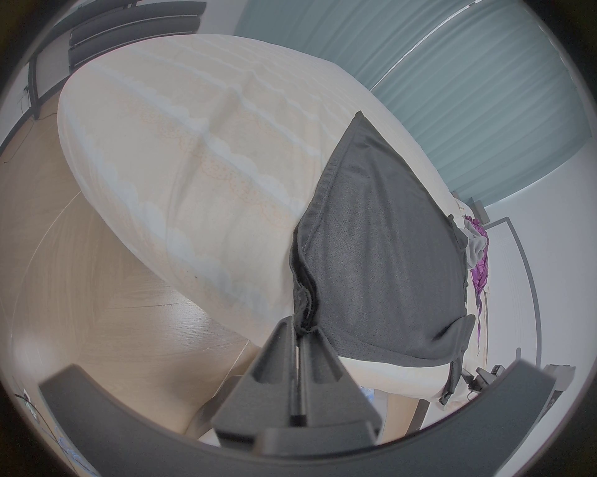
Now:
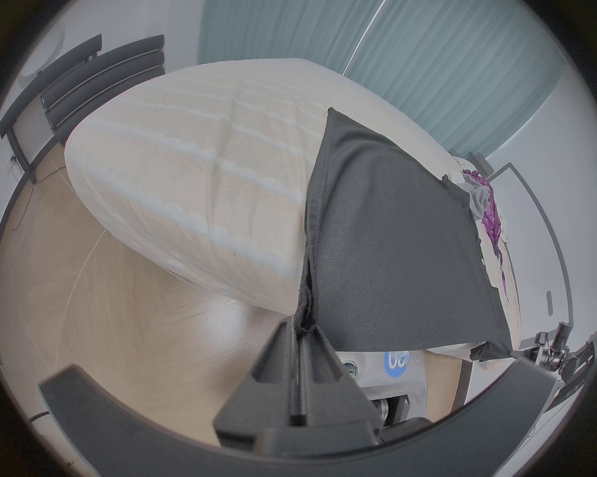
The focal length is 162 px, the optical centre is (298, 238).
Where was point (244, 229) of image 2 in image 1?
[216, 246]
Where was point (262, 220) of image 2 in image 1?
[245, 238]
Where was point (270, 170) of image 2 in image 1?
[273, 167]
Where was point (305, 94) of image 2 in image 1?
[332, 95]
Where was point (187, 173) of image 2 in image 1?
[160, 145]
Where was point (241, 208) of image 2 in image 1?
[219, 213]
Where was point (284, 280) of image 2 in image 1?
[260, 326]
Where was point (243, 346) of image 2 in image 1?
[202, 349]
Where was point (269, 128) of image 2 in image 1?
[286, 115]
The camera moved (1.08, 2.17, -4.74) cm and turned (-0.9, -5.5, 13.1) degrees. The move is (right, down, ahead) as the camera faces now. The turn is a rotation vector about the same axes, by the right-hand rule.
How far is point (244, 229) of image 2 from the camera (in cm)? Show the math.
Same point in image 1: (216, 246)
Lens distortion: small
Without the rotation = (216, 246) rotated by (0.9, 5.5, -13.1) degrees = (238, 259)
Parallax in y = 259 - 229 = 30 px
Pixels from centre = 259 - 238 = 21 px
Depth = (focal length × move down - pixels from centre × move ahead) / parallax = (162 × 2.17 - 21 × (-4.74)) / 30 = (351.54 - (-99.54)) / 30 = 451.08 / 30 = 15.0 cm
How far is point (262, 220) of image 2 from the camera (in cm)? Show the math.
Same point in image 1: (245, 238)
Lens distortion: small
Without the rotation = (245, 238) rotated by (0.9, 5.5, -13.1) degrees = (263, 245)
Parallax in y = 245 - 220 = 25 px
Pixels from centre = 245 - 238 = 7 px
Depth = (focal length × move down - pixels from centre × move ahead) / parallax = (162 × 2.17 - 7 × (-4.74)) / 25 = (351.54 - (-33.18)) / 25 = 384.72 / 25 = 15.4 cm
